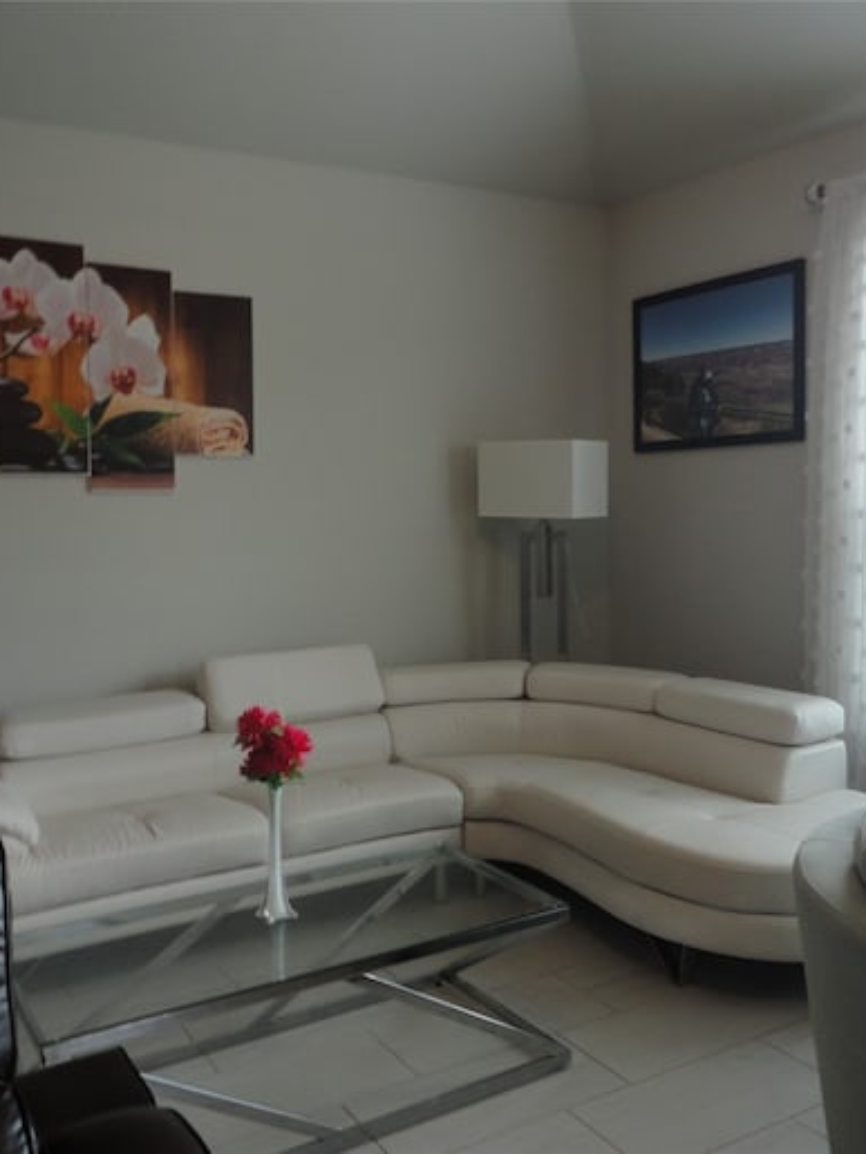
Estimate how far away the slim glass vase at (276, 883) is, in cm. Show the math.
Opposite edges: (268, 786), (282, 922)
Actual size ≈ 33.7 cm
Apparent size = √((282 - 268)² + (922 - 786)²) = 137 px
Focal length ≈ 1060 px
Depth = focal length · actual size / apparent size = 1060 · 33.7 / 137 = 260.7 cm
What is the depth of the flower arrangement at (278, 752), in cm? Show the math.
Opposite edges: (273, 709), (273, 789)
Actual size ≈ 19.7 cm
Apparent size = 789 - 709 = 80 px
Depth = focal length · actual size / apparent size = 1060 · 19.7 / 80 = 261.0 cm
